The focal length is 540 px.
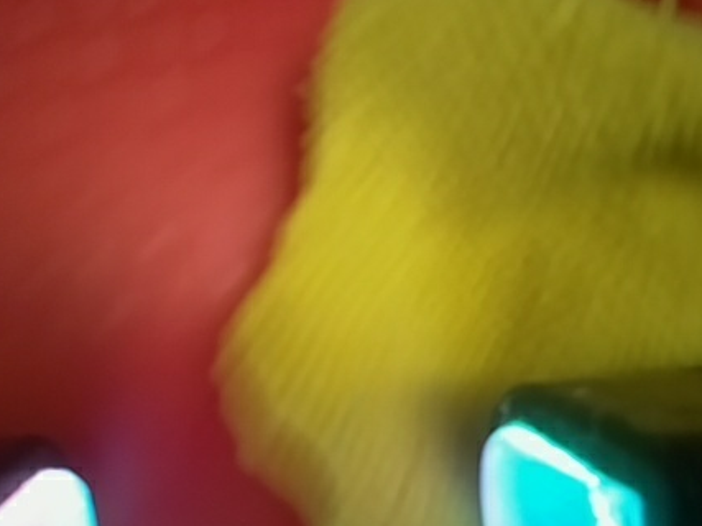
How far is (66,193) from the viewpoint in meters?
0.085

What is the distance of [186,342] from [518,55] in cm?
8.0

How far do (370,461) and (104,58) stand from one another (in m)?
0.084

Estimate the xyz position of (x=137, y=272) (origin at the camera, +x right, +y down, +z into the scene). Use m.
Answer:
(-0.036, 0.001, 0.089)

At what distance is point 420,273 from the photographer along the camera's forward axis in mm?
101

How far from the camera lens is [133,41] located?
9.0 centimetres

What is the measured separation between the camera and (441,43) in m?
0.101

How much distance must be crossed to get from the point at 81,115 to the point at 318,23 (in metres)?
0.045

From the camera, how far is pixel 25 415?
81 millimetres

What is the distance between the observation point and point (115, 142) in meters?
0.089

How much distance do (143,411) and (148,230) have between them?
3.1 centimetres

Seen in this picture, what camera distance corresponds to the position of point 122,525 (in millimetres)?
85

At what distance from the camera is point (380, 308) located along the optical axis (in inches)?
3.84

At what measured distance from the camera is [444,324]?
0.101 meters

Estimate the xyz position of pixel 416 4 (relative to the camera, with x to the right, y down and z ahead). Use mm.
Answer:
(12, -47, 100)

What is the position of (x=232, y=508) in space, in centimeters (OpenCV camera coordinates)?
(-2.0, 4.3, 9.1)

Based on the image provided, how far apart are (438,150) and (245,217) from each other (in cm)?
3.7

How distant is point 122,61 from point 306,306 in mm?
53
